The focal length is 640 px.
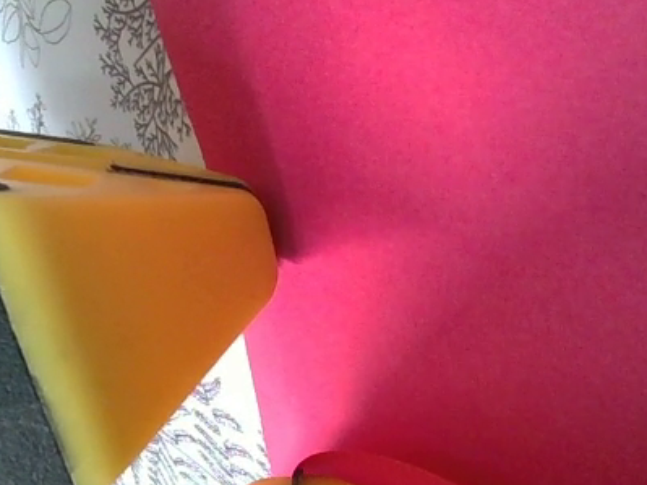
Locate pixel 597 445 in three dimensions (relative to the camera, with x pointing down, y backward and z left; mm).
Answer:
(20, -62, -27)

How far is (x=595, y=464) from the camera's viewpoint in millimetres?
63

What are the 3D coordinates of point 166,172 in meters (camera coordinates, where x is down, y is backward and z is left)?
(-0.010, -0.089, 0.022)

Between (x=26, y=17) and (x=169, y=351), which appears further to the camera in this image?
(x=26, y=17)

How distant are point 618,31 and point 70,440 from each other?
6.3cm

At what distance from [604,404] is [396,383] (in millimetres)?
28

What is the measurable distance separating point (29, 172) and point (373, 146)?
1.61 inches

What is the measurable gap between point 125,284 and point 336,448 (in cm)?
4.7

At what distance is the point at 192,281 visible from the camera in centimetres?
7.5

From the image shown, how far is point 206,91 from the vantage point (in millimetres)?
96

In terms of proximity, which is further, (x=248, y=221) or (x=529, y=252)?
(x=248, y=221)

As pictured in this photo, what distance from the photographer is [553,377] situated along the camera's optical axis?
2.52 inches

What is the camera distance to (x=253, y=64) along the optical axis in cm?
8.6

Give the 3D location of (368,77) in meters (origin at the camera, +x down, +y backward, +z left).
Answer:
(-0.018, -0.072, -0.005)

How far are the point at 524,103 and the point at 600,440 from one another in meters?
0.033

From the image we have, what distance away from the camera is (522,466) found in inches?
2.76

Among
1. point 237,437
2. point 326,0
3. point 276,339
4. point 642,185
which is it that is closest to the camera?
point 642,185

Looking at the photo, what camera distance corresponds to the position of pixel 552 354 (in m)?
0.064

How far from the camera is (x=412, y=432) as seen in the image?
0.082 meters

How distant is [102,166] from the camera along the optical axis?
3.40 inches

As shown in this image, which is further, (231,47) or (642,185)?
(231,47)

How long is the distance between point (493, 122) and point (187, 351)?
0.139 ft

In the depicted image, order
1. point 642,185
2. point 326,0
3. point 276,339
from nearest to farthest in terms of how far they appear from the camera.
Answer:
point 642,185 → point 326,0 → point 276,339
